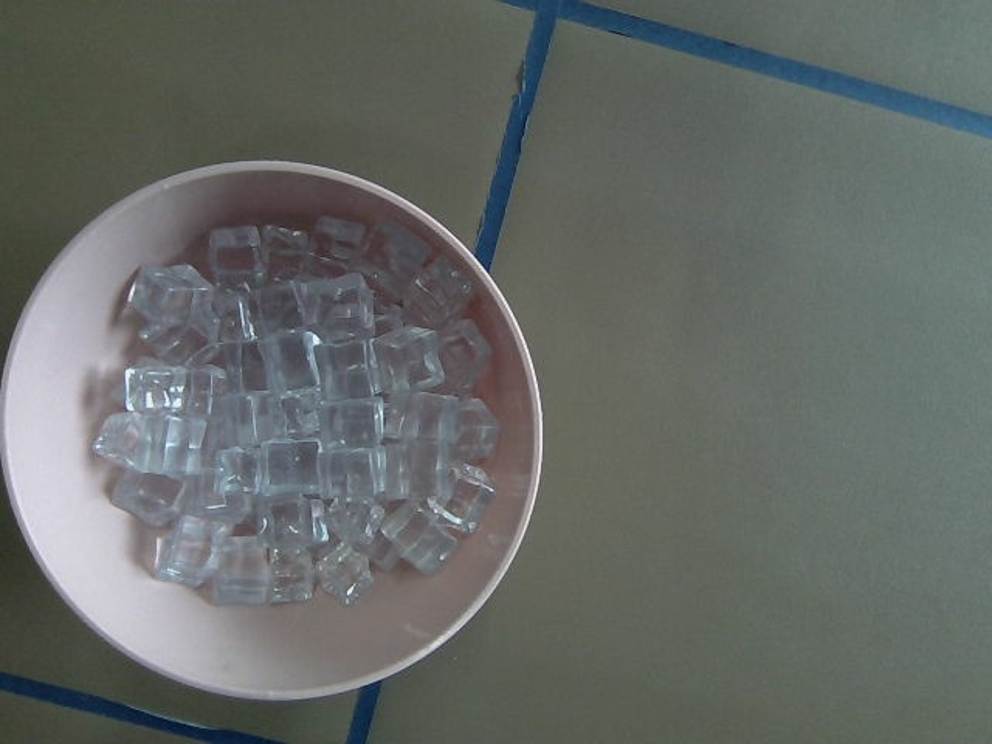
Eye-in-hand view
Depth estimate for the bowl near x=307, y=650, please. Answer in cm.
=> 30.4 centimetres.
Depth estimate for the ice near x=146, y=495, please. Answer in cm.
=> 30.9 centimetres.
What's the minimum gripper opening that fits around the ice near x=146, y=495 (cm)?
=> 2.9 centimetres.
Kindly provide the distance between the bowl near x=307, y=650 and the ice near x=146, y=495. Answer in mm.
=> 96 millimetres.
